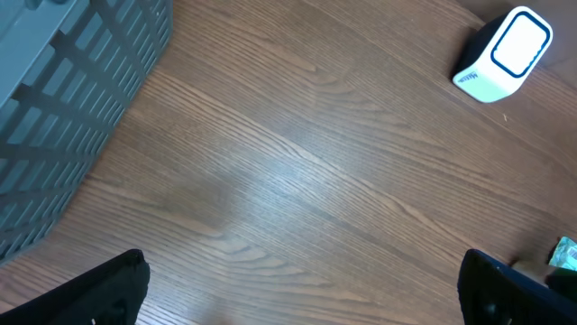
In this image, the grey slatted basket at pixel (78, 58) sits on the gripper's left.
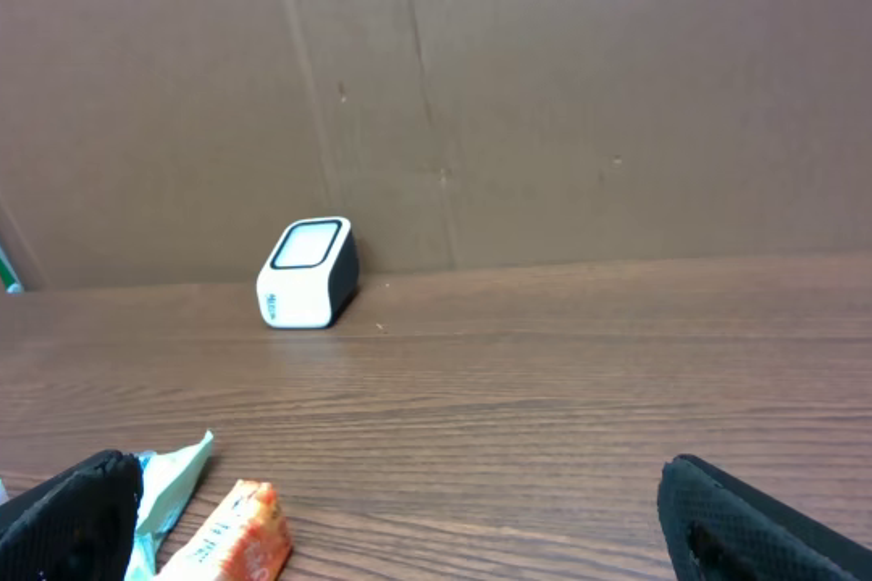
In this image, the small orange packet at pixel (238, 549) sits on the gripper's left.
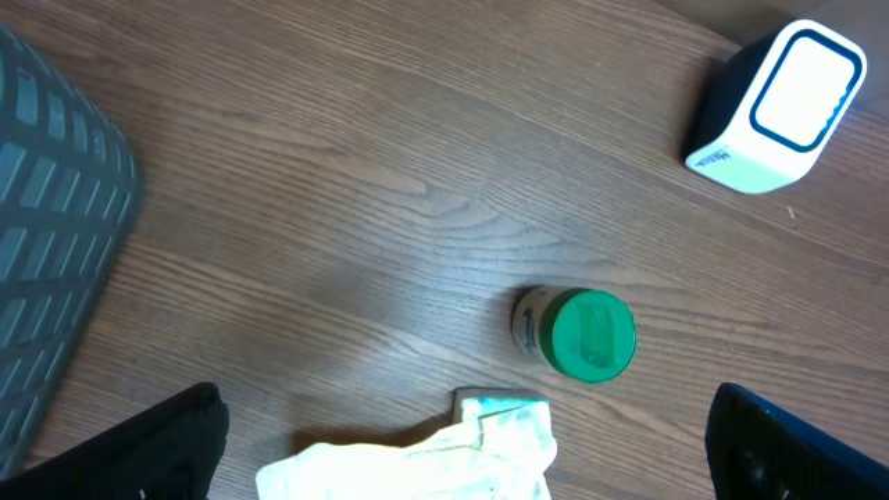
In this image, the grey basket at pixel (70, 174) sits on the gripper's left.
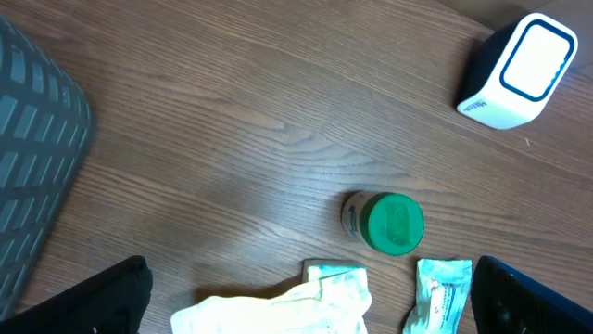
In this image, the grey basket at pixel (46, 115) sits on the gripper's left.
